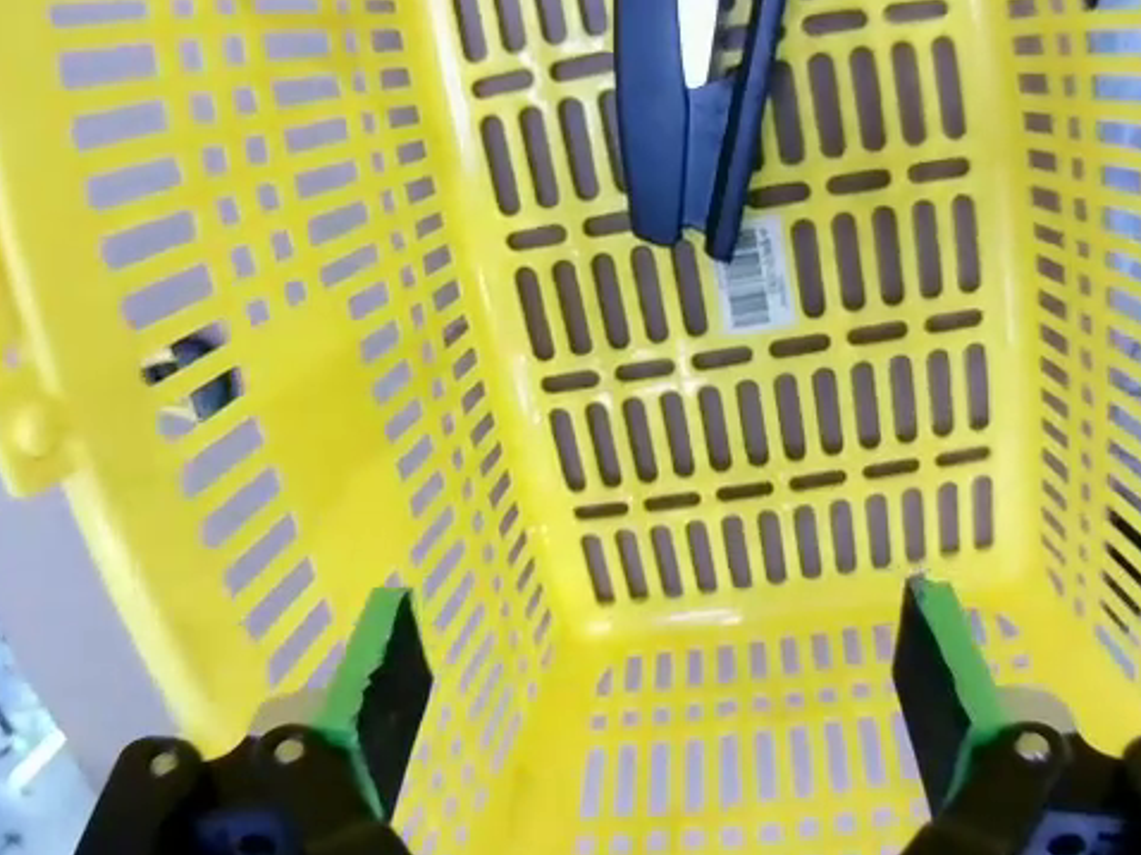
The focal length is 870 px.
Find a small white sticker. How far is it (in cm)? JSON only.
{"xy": [755, 283], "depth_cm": 29.2}
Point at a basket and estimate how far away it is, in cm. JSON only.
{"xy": [304, 290], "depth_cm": 20.1}
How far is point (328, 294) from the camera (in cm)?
21.1
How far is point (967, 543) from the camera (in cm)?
31.9
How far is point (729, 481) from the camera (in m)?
0.32
